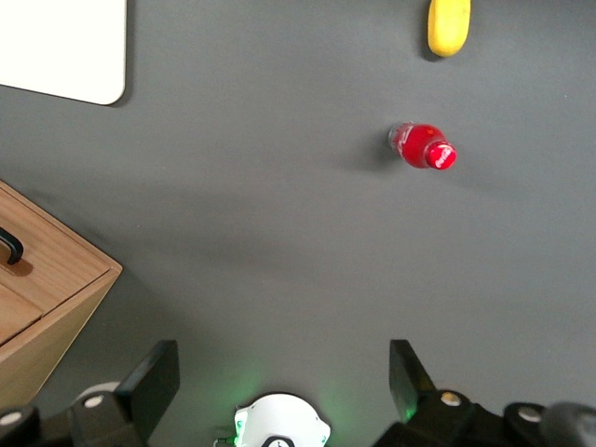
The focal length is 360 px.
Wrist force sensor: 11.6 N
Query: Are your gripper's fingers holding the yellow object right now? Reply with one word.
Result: No
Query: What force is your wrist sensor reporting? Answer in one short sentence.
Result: My wrist sensor is reporting 11.6 N.
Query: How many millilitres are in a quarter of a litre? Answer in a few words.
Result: 250 millilitres
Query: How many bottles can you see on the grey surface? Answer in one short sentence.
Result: There is one bottle on the grey surface.
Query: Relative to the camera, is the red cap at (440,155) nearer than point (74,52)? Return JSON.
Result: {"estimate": true}
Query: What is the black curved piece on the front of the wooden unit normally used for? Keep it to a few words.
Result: Pulling the drawer open
